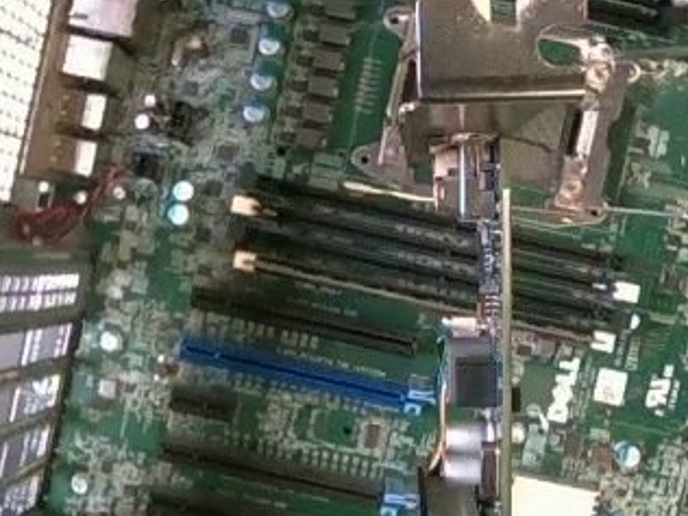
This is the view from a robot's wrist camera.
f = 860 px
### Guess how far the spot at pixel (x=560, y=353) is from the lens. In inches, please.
13.0 in

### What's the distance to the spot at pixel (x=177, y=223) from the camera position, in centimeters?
33.5 cm

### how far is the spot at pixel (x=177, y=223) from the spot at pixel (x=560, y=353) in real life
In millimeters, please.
157 mm

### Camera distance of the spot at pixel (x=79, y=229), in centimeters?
33.9 cm

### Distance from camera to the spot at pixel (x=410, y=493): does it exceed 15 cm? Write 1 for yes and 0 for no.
1

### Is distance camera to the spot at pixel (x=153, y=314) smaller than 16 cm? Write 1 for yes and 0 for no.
0

